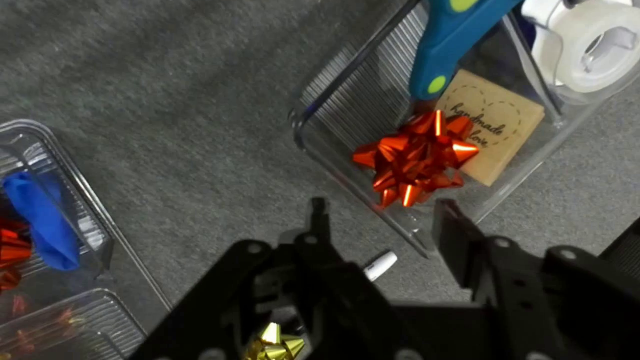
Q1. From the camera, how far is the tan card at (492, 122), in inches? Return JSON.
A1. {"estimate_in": 8.1}

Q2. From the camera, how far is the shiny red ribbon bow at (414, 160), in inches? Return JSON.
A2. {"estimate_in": 7.6}

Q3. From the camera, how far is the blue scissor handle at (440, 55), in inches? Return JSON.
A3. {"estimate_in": 6.3}

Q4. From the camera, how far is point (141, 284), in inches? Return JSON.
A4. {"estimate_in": 9.2}

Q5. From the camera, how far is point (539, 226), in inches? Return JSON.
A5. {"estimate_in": 13.1}

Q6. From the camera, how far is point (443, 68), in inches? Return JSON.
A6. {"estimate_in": 6.6}

